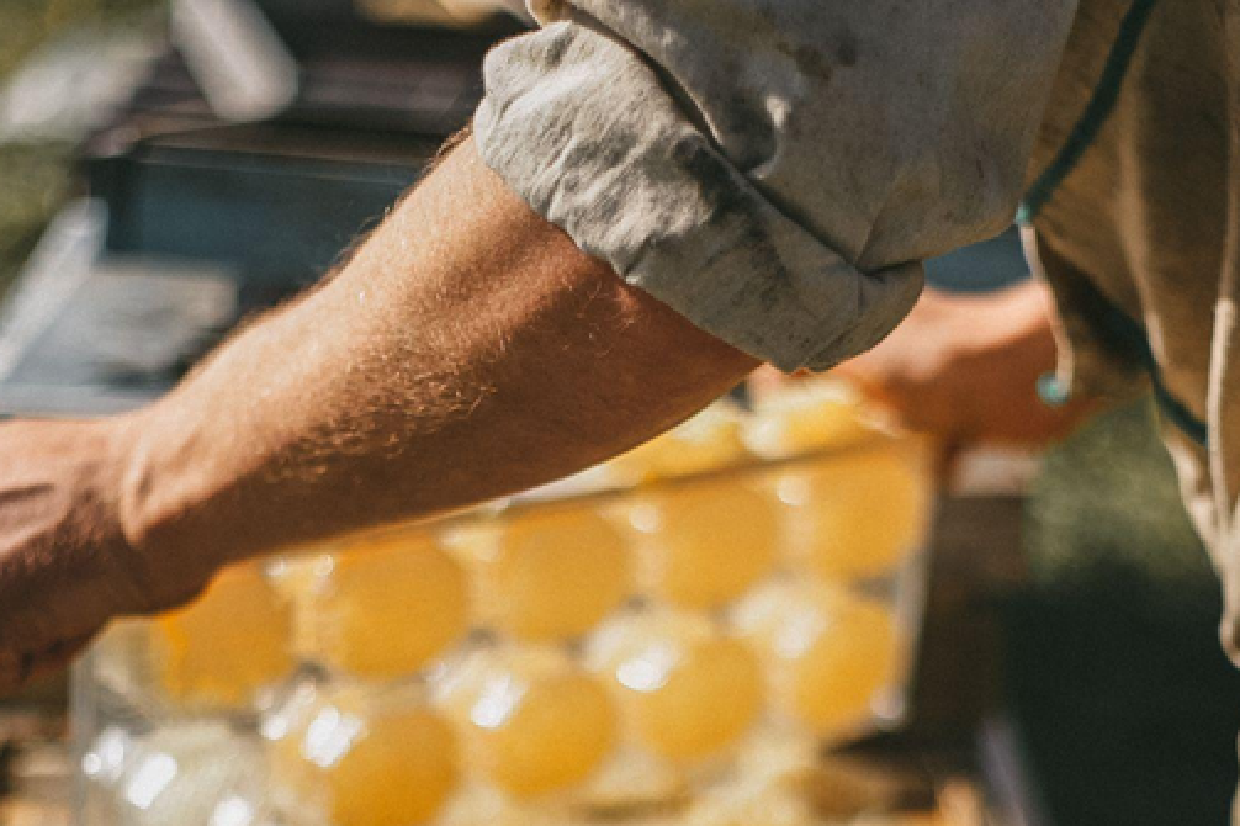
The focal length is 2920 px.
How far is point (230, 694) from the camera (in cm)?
114.8
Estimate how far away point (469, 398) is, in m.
0.808
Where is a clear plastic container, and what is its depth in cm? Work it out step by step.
Pixel: (516, 649)
Edges: (80, 790), (930, 516)
Apparent size = √((930 - 80)² + (790 - 516)²) = 893 px
Real size ≈ 38.0 cm
Depth = focal length · real size / apparent size = 2920 · 38.0 / 893 = 124.3 cm
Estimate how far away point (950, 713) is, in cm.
138.9
